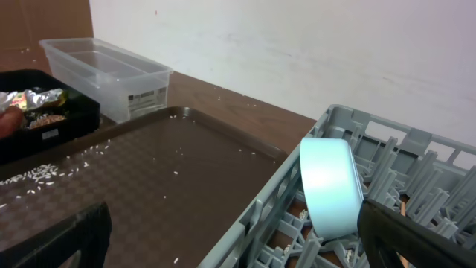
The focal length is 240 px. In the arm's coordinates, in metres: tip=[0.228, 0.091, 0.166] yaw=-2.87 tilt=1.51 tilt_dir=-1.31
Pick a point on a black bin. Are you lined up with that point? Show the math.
Black bin: pixel (30, 141)
Going straight down, the gripper lands: below the picture
Offset right in the picture ≈ -0.290 m
Offset up in the picture ≈ 0.236 m
Picture right, in the arm's axes = (cos(yaw), sin(yaw)) = (cos(-2.87), sin(-2.87)) = (-0.963, -0.268)
Picture up, in the arm's axes = (-sin(yaw), cos(yaw)) = (0.268, -0.963)
Move = offset right · picture right + offset up · picture up = -0.290 · (-0.963, -0.268) + 0.236 · (0.268, -0.963) = (0.343, -0.150) m
New position = tip + move = (0.228, 0.091) + (0.343, -0.150) = (0.571, -0.059) m
Distance to move = √(0.343² + (-0.150)²) = 0.374 m
Lined up (within 0.02 m)? 0.374 ≥ 0.02, so no
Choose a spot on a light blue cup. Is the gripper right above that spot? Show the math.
Light blue cup: pixel (331, 182)
Going straight down, the gripper lands: below the picture
Offset right in the picture ≈ 0.098 m
Offset up in the picture ≈ 0.112 m
Picture right, in the arm's axes = (cos(yaw), sin(yaw)) = (cos(-2.87), sin(-2.87)) = (-0.963, -0.268)
Picture up, in the arm's axes = (-sin(yaw), cos(yaw)) = (0.268, -0.963)
Move = offset right · picture right + offset up · picture up = 0.098 · (-0.963, -0.268) + 0.112 · (0.268, -0.963) = (-0.064, -0.134) m
New position = tip + move = (0.228, 0.091) + (-0.064, -0.134) = (0.164, -0.043) m
Distance to move = √((-0.064)² + (-0.134)²) = 0.148 m
Lined up (within 0.02 m)? 0.148 ≥ 0.02, so no
